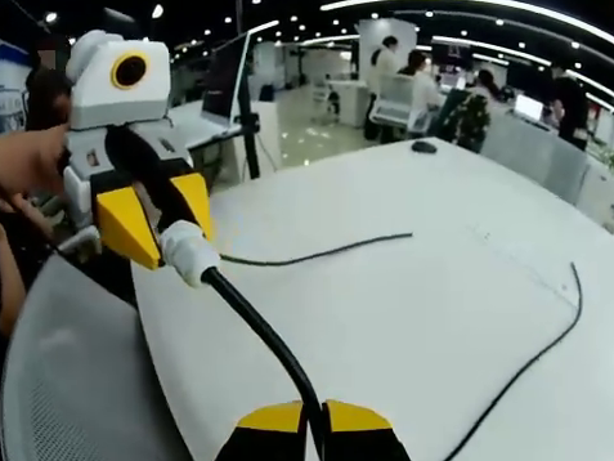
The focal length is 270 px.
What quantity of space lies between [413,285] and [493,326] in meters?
0.14

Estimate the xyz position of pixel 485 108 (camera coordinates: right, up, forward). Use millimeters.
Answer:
(1532, 1124, 1832)

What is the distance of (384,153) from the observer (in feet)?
2.78

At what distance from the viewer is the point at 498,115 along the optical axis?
85.0 cm

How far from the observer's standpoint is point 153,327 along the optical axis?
0.32m

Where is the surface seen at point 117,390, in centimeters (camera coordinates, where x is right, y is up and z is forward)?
(-21.3, -16.9, 20.9)

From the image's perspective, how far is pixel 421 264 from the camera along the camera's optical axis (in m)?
0.40

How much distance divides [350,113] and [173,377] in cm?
424.7

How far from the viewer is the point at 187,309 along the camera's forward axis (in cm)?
34.6

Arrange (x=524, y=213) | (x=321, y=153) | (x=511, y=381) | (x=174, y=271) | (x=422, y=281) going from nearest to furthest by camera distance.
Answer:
(x=511, y=381), (x=422, y=281), (x=174, y=271), (x=524, y=213), (x=321, y=153)

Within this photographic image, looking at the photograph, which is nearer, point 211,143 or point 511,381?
point 511,381

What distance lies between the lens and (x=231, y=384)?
25.4 cm

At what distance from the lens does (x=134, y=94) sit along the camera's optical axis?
0.14 metres

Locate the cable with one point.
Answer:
(255,323)

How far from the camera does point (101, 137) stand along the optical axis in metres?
0.13

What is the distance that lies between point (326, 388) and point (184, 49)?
19.726 feet

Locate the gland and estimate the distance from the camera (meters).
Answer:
[186, 255], 0.106 meters

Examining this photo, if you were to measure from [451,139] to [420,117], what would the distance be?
1.343 feet

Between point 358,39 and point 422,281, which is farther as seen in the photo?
point 358,39
